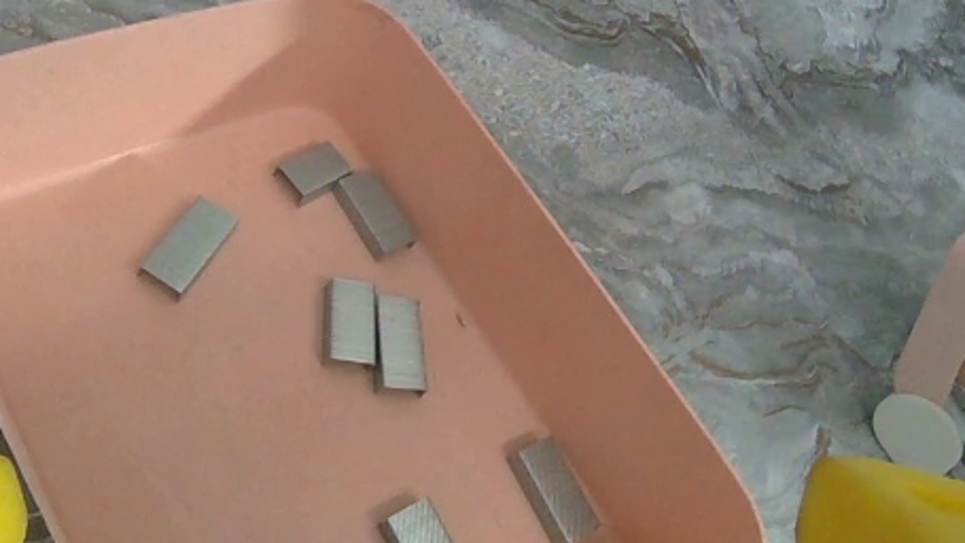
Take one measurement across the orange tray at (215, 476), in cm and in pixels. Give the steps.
Physical span ~ 13.4 cm
Edge pixels: (44, 512), (579, 259)
Span in pixels = sqrt((579 - 44)**2 + (512 - 259)**2) = 592 px
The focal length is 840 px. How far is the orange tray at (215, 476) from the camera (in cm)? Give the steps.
Depth = focal length * physical span / span in pixels = 840 * 13.4 / 592 = 19.0 cm
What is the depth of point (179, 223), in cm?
21.4
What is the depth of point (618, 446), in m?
0.210
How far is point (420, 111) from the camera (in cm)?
23.4
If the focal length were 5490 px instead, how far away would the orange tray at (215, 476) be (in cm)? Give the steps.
Depth = focal length * physical span / span in pixels = 5490 * 13.4 / 592 = 124.3 cm
